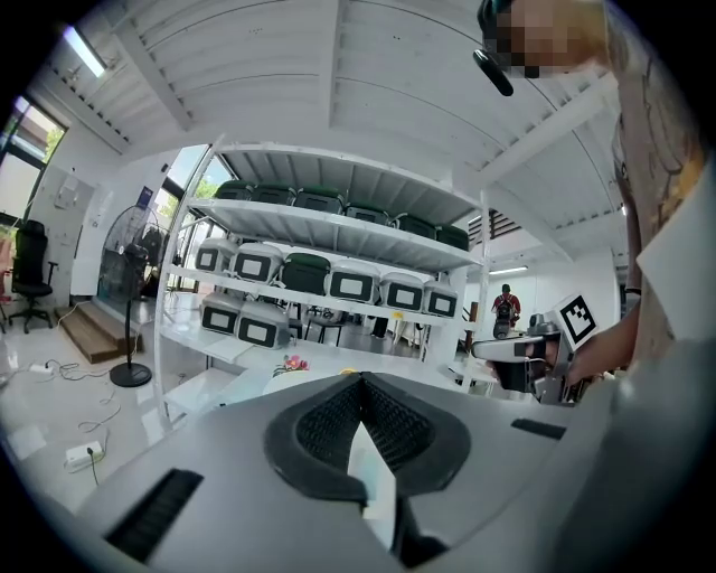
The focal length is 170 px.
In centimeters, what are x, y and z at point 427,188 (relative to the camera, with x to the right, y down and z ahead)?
(47.5, -67.6, 101.9)

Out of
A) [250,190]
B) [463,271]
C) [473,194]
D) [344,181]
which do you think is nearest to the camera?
[250,190]

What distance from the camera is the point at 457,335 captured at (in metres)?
1.405

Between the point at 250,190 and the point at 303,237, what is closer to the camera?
the point at 250,190

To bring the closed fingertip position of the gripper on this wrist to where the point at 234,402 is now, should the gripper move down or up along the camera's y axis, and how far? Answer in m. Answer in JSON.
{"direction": "down", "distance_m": 0.308}

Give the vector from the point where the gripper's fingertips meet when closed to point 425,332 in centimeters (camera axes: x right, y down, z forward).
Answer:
(63.3, 39.2, 141.8)

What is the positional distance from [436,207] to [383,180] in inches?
19.31

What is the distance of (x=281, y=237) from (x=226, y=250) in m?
0.495

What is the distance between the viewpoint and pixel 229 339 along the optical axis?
34.20 inches

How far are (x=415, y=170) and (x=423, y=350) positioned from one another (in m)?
1.891

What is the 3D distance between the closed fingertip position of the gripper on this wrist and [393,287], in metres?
0.966

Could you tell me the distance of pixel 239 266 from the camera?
90.1 centimetres

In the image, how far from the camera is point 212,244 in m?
0.886

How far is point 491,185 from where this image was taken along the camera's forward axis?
1.683 m

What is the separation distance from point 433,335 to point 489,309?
4.077 m

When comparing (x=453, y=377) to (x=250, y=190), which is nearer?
(x=250, y=190)

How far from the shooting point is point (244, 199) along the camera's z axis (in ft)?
2.962

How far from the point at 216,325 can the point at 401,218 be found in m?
1.398

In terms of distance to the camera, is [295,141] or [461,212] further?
[295,141]

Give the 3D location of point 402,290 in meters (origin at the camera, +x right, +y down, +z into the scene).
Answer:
(0.278, 0.024, 1.062)

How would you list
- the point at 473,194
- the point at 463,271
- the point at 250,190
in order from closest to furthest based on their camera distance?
the point at 250,190 → the point at 463,271 → the point at 473,194

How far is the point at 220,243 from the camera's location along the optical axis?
2.926ft

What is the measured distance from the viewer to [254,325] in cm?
92.7

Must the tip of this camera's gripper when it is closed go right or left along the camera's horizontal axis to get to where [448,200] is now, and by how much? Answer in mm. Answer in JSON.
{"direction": "right", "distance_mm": 651}

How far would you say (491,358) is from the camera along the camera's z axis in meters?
0.202

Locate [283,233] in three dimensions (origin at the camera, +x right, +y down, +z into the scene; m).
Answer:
(-0.575, -0.409, 1.198)

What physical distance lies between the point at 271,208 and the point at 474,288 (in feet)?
18.683
